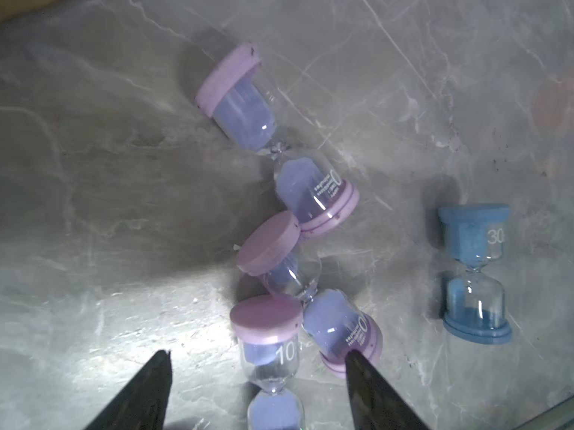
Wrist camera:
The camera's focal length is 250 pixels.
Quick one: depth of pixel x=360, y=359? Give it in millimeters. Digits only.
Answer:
89
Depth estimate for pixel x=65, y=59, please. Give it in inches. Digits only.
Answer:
4.9
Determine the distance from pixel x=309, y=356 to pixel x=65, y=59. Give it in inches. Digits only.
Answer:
9.1
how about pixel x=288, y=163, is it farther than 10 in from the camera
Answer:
no
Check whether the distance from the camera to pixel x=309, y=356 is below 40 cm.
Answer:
yes
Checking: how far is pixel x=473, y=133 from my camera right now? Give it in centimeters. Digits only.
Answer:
24.7
